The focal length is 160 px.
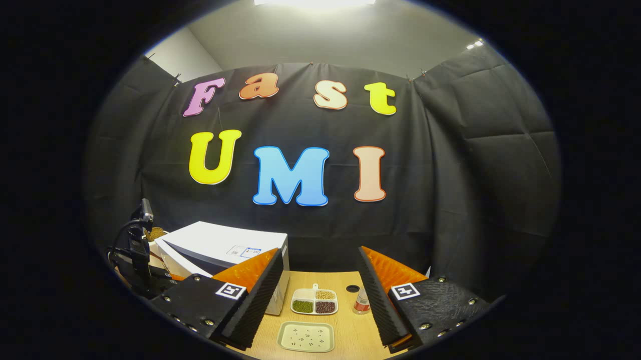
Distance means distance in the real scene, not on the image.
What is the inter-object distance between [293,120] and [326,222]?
573 millimetres

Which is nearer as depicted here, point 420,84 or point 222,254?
point 222,254

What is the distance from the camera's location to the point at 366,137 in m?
0.734

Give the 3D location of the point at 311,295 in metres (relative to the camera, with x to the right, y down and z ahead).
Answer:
(-0.036, 0.467, 0.444)

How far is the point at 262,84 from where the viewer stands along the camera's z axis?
0.679 metres

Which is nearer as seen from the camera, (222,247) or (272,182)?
(222,247)

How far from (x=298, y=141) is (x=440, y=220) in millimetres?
751

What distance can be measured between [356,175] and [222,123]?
2.464 ft

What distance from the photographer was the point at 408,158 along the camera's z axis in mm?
723

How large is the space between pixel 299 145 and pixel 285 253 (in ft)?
1.702

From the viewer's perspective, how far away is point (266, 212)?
69.2 cm

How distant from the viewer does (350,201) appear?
0.726 m

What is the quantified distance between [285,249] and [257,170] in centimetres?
41.5

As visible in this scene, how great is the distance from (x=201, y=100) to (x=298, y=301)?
49.34 inches

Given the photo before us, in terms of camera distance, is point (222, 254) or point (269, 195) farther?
point (269, 195)

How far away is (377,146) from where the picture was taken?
0.738 meters

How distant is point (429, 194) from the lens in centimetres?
63.2

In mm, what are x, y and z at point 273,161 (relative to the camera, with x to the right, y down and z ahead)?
(-219, -114, 695)

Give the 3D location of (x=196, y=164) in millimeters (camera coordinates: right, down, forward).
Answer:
(-650, -110, 635)

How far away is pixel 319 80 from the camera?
28.21 inches

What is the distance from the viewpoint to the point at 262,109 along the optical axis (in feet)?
2.243
